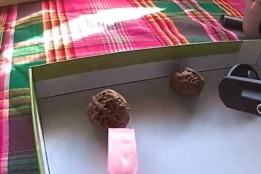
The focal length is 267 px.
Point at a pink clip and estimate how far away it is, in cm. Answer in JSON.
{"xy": [121, 162], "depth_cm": 15.5}
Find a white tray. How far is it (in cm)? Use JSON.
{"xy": [206, 160], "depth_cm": 18.8}
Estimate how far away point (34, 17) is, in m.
0.311
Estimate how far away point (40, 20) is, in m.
0.305
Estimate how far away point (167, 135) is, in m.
0.201
